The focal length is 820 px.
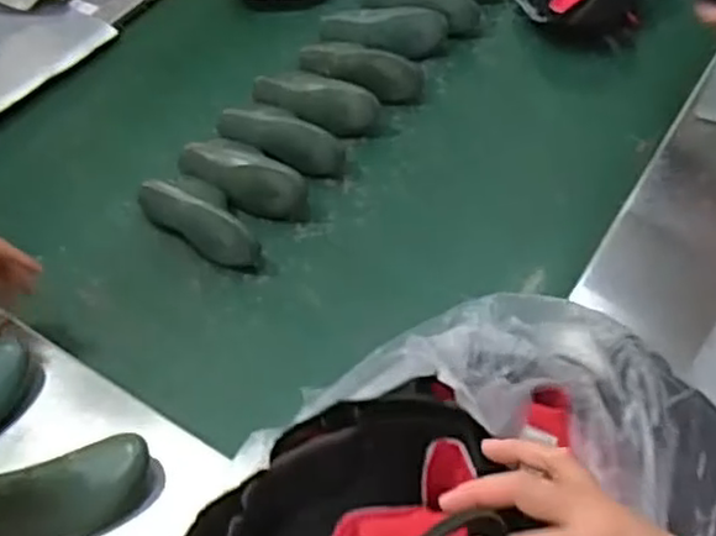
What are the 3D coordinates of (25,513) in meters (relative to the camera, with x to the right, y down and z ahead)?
(-0.276, 0.203, 0.694)

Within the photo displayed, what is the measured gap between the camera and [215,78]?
113.5cm

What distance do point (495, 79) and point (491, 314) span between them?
555 millimetres

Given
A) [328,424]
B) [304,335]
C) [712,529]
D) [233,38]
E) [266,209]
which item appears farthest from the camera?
[233,38]

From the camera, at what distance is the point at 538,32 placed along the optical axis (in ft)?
3.62

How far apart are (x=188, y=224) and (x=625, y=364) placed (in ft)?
1.76

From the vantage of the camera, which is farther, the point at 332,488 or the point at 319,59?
the point at 319,59

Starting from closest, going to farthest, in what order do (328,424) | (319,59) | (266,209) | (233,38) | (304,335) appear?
1. (328,424)
2. (304,335)
3. (266,209)
4. (319,59)
5. (233,38)

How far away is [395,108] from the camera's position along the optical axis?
3.424ft

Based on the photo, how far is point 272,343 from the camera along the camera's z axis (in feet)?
2.87

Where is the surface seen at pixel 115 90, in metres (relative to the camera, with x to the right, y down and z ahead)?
(-0.334, -0.244, 1.119)

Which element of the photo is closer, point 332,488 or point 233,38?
point 332,488

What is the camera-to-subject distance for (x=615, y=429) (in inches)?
20.20

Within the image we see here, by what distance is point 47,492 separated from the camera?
0.69m

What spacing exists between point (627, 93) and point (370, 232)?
402 millimetres

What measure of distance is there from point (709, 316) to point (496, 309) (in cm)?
29.3

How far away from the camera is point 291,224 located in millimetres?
956

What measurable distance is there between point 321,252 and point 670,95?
1.642 ft

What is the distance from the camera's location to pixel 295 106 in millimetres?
1039

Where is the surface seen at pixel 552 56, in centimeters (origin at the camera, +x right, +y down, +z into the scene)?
(26.3, -28.6, 108.7)

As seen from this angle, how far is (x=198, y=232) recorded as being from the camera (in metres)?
0.90

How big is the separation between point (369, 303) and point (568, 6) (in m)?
0.52

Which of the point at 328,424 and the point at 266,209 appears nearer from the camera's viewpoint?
the point at 328,424
